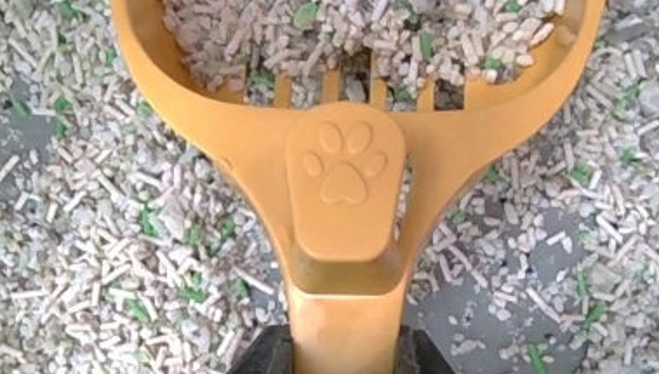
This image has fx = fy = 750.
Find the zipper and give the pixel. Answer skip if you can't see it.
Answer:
skip
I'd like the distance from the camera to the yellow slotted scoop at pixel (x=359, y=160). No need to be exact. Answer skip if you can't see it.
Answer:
The camera sees the yellow slotted scoop at pixel (x=359, y=160) at a depth of 122 millimetres.
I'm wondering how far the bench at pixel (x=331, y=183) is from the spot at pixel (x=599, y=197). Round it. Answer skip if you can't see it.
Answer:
skip
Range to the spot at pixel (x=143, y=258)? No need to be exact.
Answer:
In this image, the depth of the spot at pixel (x=143, y=258) is roughly 192 millimetres.
